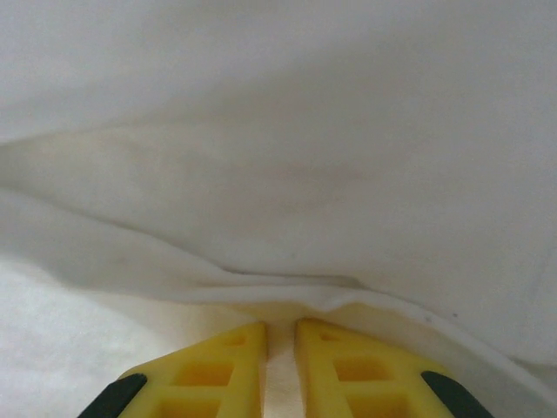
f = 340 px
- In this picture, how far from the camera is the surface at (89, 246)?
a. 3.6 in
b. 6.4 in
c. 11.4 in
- a.
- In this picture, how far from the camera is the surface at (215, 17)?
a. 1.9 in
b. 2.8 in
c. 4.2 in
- b.
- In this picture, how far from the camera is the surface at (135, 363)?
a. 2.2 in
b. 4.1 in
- b.
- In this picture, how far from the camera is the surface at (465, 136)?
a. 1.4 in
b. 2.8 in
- b.
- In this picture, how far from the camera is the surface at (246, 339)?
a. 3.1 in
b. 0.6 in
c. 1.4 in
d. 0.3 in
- a.
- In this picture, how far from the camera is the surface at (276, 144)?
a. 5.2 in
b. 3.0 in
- b.
